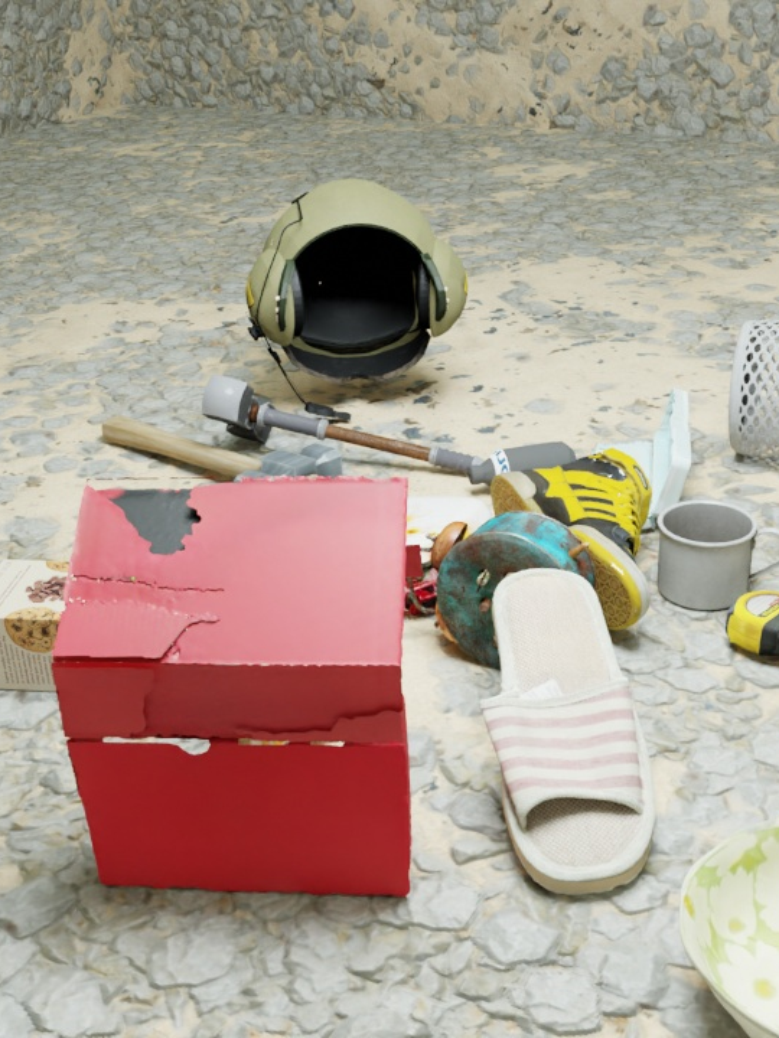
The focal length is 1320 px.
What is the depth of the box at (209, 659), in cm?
81.2
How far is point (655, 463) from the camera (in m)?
1.300
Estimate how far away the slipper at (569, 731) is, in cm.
91.9
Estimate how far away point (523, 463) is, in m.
1.339
